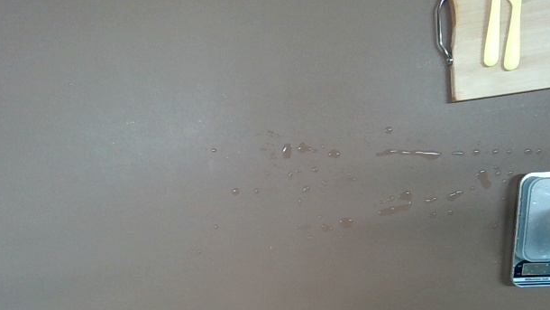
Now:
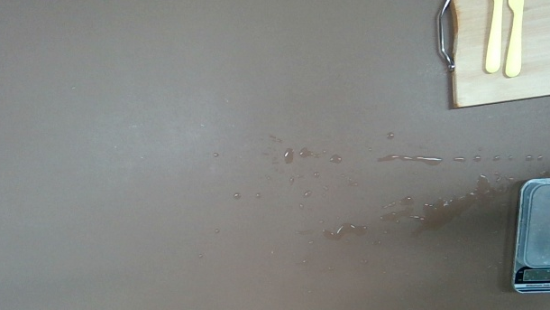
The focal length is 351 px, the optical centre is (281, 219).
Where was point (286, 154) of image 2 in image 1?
[284, 149]
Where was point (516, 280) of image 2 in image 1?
[515, 274]
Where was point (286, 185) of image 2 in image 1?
[284, 180]
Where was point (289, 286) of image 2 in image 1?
[288, 282]
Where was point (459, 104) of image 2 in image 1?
[457, 98]
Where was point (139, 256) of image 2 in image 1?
[138, 252]
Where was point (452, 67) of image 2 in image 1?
[450, 60]
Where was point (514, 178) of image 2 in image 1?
[513, 172]
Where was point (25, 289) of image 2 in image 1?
[25, 286]
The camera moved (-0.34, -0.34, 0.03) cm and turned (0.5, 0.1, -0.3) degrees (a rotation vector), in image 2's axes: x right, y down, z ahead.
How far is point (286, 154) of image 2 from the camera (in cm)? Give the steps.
In image 1: (284, 149)
Lens distortion: small
Corrected for the turn = (284, 149) rotated by (-0.5, -0.1, 0.3) degrees = (284, 152)
Disparity in x = 284 - 286 = -2 px, too small to triangulate
Depth by eye ≈ 60.3 cm
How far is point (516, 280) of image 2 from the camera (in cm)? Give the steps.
In image 1: (515, 274)
Lens distortion: small
Corrected for the turn = (515, 274) rotated by (-0.5, -0.1, 0.3) degrees = (514, 278)
Disparity in x = 514 - 516 = -2 px, too small to triangulate
Depth by eye ≈ 61.3 cm
